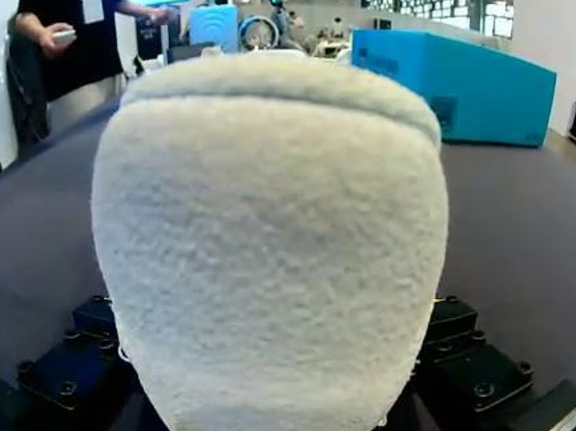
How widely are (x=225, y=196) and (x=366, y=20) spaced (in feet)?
23.408

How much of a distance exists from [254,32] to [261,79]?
326.5cm

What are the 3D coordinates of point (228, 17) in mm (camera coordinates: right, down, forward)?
(-637, -2108, 2418)

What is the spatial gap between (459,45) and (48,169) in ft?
1.828

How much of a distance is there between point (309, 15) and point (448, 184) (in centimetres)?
650.7

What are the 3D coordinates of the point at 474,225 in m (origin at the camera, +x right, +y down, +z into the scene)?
(0.151, 0.013, 0.192)

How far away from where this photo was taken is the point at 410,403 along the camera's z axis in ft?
0.301

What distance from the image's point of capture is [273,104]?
39 mm

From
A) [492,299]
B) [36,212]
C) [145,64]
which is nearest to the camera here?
[492,299]

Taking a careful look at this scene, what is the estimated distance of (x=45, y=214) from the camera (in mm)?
195

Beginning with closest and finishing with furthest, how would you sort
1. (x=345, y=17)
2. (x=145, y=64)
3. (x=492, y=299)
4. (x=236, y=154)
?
(x=236, y=154)
(x=492, y=299)
(x=145, y=64)
(x=345, y=17)

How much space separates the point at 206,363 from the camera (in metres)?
0.047

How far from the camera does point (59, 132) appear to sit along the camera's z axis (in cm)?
40.3

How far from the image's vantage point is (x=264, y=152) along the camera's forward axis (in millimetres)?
39

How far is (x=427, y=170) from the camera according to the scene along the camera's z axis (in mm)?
43

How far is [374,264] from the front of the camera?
4.4 cm

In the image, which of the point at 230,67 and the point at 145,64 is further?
the point at 145,64

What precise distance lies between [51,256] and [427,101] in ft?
1.381

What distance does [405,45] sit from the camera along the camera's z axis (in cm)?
30.6

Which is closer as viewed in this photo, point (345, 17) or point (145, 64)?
point (145, 64)

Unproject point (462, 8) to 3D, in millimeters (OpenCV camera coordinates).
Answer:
(3991, -4390, 4023)

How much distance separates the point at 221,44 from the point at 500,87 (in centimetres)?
306.5
